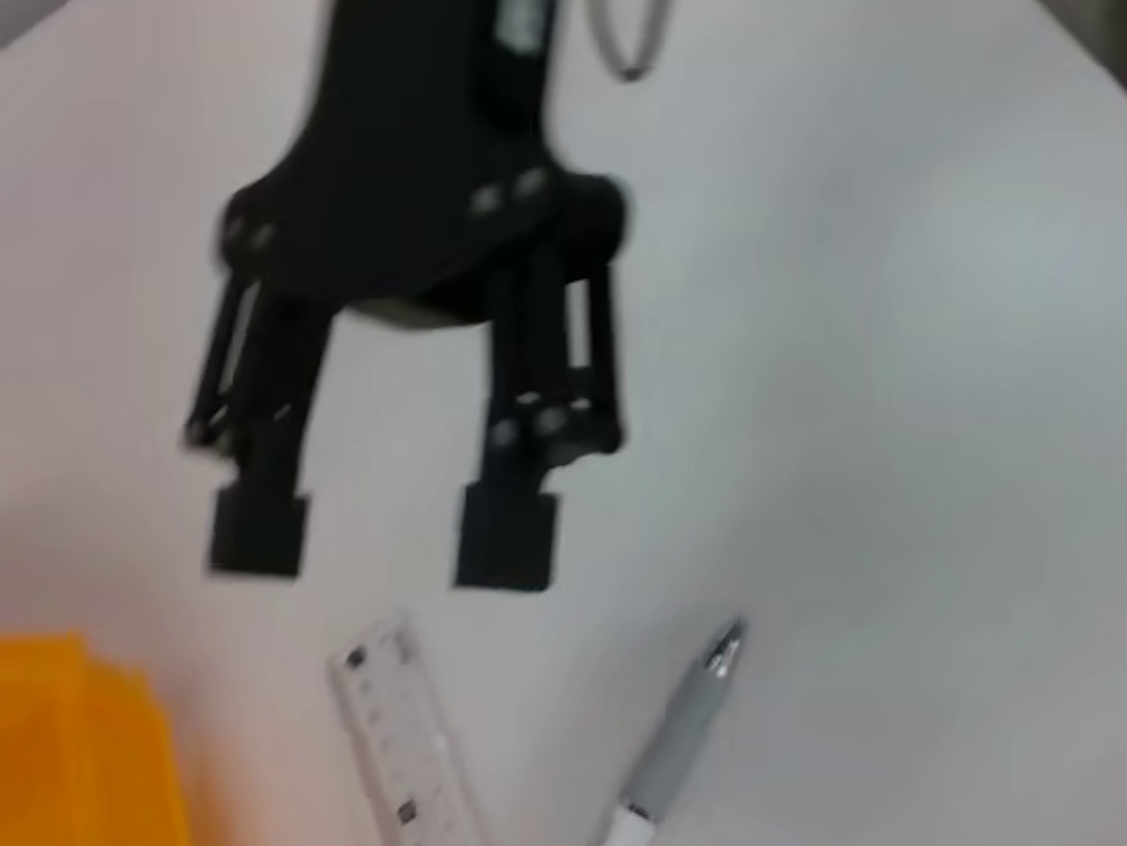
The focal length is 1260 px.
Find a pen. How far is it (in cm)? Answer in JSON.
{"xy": [670, 770], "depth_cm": 32.1}
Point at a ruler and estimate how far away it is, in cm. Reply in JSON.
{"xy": [418, 786], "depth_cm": 35.2}
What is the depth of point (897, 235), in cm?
36.4
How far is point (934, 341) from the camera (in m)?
0.349
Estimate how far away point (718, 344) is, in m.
0.371
